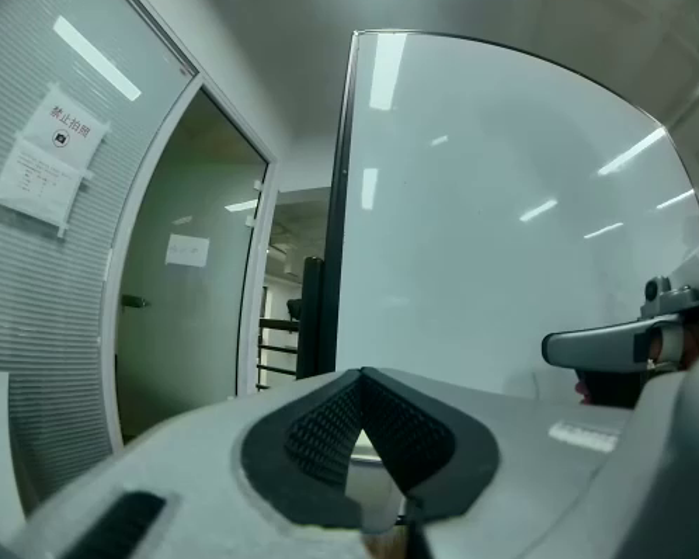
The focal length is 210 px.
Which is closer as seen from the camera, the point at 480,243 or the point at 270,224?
the point at 480,243

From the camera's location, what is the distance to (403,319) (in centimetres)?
21.9

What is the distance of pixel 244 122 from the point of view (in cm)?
121.8

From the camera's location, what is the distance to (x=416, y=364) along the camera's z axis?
0.689ft

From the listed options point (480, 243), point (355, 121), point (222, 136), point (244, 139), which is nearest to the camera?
point (480, 243)

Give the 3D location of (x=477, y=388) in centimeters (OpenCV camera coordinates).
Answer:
(14.0, 12.1, 19.8)

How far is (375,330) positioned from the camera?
22.0cm

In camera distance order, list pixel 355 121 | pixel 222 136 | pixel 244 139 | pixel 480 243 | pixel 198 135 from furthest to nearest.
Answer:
pixel 244 139
pixel 222 136
pixel 198 135
pixel 355 121
pixel 480 243

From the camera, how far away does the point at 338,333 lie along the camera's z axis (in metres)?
0.223

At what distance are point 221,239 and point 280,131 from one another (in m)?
1.082

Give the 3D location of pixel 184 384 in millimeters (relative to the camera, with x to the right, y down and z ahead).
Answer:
(-1042, 673, 1077)

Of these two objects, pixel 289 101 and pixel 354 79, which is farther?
pixel 289 101

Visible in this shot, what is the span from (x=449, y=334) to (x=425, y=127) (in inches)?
11.00

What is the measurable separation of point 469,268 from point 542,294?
10.3cm

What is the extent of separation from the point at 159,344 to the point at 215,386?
1.860 ft

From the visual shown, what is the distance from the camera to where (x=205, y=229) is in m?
1.213

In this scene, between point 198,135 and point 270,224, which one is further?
point 270,224

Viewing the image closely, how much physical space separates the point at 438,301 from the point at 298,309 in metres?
0.151

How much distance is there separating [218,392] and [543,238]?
1.878 metres

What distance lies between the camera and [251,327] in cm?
147.7

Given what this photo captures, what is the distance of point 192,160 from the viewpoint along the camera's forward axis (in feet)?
3.274

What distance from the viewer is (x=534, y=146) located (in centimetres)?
22.5

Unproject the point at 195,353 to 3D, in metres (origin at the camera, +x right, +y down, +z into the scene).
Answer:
(-1.010, 0.495, 1.189)
